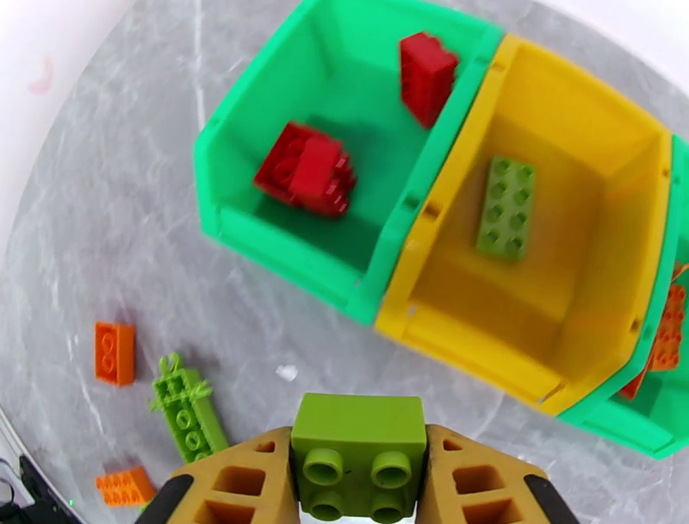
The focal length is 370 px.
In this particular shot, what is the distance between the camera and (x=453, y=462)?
0.224ft

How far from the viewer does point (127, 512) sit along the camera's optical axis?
22.6 centimetres

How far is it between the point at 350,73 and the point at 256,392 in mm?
239

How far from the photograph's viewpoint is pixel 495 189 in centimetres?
20.6

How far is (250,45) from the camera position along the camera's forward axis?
0.269 m

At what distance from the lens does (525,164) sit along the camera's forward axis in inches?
8.57

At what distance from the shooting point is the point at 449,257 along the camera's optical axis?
0.709 ft

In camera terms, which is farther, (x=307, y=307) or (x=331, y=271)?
(x=307, y=307)

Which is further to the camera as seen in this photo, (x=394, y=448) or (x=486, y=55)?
(x=486, y=55)

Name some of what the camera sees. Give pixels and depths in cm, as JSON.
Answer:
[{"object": "yellow open-topped plastic bin", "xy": [482, 350], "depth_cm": 17.0}, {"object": "small lime-green studded plastic brick", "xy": [358, 427], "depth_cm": 7.7}]

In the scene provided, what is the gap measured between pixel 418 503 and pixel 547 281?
0.580 ft

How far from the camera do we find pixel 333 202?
0.206 metres

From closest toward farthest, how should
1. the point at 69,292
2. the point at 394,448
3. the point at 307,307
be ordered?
the point at 394,448 → the point at 307,307 → the point at 69,292

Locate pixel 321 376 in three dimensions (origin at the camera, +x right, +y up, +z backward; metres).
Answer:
(-0.020, -0.071, -0.223)

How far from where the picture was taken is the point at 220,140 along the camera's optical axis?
0.573 feet

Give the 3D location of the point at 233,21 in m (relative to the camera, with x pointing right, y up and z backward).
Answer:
(-0.118, 0.240, -0.278)

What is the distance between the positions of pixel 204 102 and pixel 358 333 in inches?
8.91

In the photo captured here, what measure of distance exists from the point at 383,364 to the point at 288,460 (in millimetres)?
150
